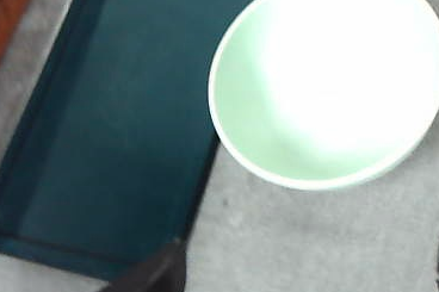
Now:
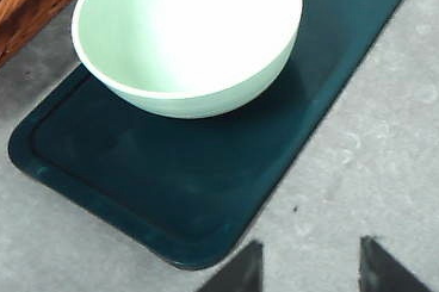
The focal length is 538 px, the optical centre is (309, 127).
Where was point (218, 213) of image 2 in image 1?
[160, 231]
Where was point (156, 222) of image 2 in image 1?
[112, 257]
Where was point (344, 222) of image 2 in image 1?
[269, 200]
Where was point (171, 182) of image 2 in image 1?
[114, 218]
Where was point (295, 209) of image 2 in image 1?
[225, 203]
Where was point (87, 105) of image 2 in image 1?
[28, 174]
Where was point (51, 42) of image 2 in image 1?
out of view
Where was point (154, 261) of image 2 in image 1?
hidden
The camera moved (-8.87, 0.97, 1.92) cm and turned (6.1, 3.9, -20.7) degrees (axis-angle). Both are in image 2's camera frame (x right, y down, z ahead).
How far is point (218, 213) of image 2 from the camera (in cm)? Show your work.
In image 1: (160, 231)
Lens distortion: small
With the camera's turn undone = (160, 231) rotated by (-6.1, -3.9, 20.7) degrees = (78, 224)
Shift in x = 78 - 218 = -140 px
Pixels from centre = 78 - 309 = -231 px
Depth = (focal length * move right - pixels from centre * move ahead) / shift = (538 * (-8.87) - (-231) * 1.92) / (-140) = (-4772.06 - (-443.52)) / (-140) = -4328.54 / (-140) = 30.9 cm
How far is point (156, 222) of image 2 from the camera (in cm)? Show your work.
In image 1: (112, 257)
Lens distortion: small
With the camera's turn undone = (112, 257) rotated by (-6.1, -3.9, 20.7) degrees = (18, 233)
Shift in x = 18 - 156 = -138 px
Pixels from centre = 18 - 309 = -291 px
Depth = (focal length * move right - pixels from centre * move ahead) / shift = (538 * (-8.87) - (-291) * 1.92) / (-138) = (-4772.06 - (-558.72)) / (-138) = -4213.34 / (-138) = 30.5 cm
